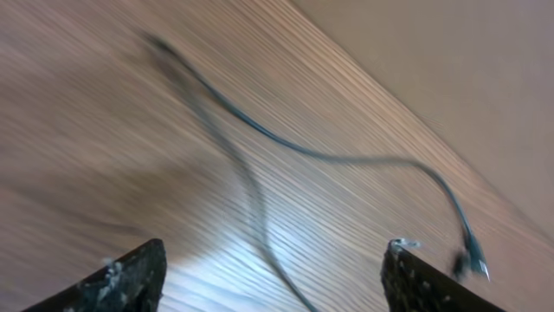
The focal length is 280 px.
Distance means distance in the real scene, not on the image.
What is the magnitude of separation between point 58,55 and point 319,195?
0.238 metres

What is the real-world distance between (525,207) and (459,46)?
271 millimetres

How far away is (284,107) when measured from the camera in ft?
0.877

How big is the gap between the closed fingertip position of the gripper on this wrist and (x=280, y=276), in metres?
0.161

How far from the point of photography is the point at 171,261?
0.211 metres

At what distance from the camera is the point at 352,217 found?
0.908ft

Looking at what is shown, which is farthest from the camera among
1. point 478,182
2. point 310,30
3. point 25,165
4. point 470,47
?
point 478,182

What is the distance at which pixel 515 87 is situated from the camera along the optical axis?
249 mm

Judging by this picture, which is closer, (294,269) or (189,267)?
(189,267)

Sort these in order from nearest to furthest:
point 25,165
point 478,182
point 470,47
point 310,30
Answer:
point 25,165, point 470,47, point 310,30, point 478,182

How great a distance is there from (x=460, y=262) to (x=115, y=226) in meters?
0.356

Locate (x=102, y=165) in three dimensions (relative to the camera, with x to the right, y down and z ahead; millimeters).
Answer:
(-128, 7, 204)

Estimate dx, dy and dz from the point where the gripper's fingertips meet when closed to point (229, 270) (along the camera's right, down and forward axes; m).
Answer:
(-0.038, 0.058, 0.130)

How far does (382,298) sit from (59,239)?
10.94 inches

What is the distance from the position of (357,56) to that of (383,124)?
3.11 inches

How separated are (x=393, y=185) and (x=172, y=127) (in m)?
0.229

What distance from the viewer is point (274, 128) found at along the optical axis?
26.0 centimetres

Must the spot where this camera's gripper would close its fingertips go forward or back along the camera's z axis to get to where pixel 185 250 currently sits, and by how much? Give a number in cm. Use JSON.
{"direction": "forward", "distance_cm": 12.0}

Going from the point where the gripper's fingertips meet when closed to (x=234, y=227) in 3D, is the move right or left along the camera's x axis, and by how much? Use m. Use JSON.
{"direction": "left", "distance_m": 0.035}

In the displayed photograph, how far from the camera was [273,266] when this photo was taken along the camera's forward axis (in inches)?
9.43

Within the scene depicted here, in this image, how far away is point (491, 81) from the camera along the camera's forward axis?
10.06 inches

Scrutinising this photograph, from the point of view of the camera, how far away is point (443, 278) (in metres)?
0.069

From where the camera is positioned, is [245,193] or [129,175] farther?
[245,193]

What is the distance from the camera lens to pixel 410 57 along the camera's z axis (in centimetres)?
27.7

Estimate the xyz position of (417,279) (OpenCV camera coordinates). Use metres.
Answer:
(0.036, 0.032, 0.072)

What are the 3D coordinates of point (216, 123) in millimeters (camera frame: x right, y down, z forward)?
(-52, -28, 241)

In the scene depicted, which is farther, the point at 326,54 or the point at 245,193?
the point at 326,54
